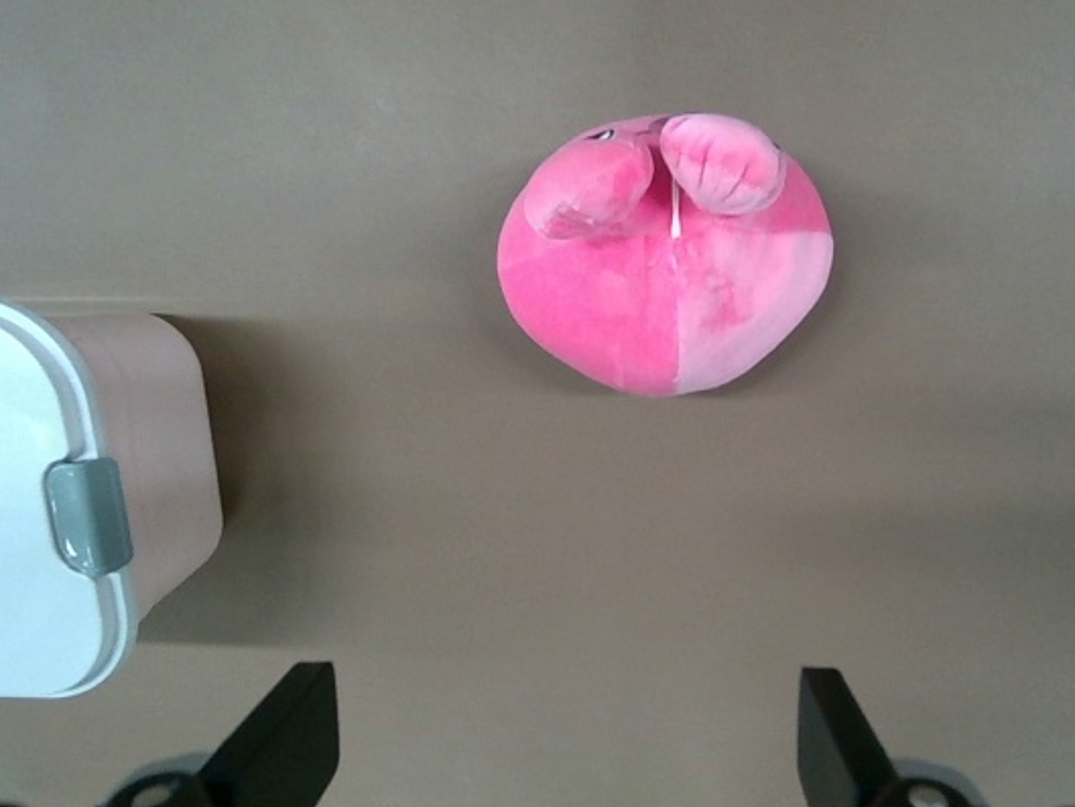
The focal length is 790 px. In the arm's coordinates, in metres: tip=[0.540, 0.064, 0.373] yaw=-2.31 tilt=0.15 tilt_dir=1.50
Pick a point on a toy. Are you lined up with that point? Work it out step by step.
Toy: at (667, 244)
Spot straight below the gripper: (671, 376)
Offset right in the image ~ 0.005 m
Offset up in the image ~ 0.088 m
Image right, in the arm's axes = (cos(yaw), sin(yaw)) = (cos(-2.31), sin(-2.31)) = (-0.674, -0.739)
Image up, in the arm's axes = (-sin(yaw), cos(yaw)) = (0.739, -0.674)
Move = offset right * image right + offset up * image up = 0.005 * (-0.674, -0.739) + 0.088 * (0.739, -0.674) = (0.062, -0.063) m
Target = tip + move = (0.540, 0.064) + (0.062, -0.063) = (0.602, 0.001) m
Distance to move = sqrt(0.062**2 + (-0.063)**2) = 0.088 m
Lined up (within 0.02 m)? 0.088 >= 0.02, so no
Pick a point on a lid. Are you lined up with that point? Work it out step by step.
Lid: at (51, 541)
Spot straight below the gripper: (671, 376)
Offset right in the image ~ -0.329 m
Offset up in the image ~ -0.068 m
Image right, in the arm's axes = (cos(yaw), sin(yaw)) = (cos(-2.31), sin(-2.31)) = (-0.674, -0.739)
Image up, in the arm's axes = (-sin(yaw), cos(yaw)) = (0.739, -0.674)
Move = offset right * image right + offset up * image up = -0.329 * (-0.674, -0.739) + (-0.068) * (0.739, -0.674) = (0.171, 0.289) m
Target = tip + move = (0.540, 0.064) + (0.171, 0.289) = (0.711, 0.353) m
Distance to move = sqrt(0.171**2 + 0.289**2) = 0.336 m
Lined up (within 0.02 m)? 0.336 >= 0.02, so no
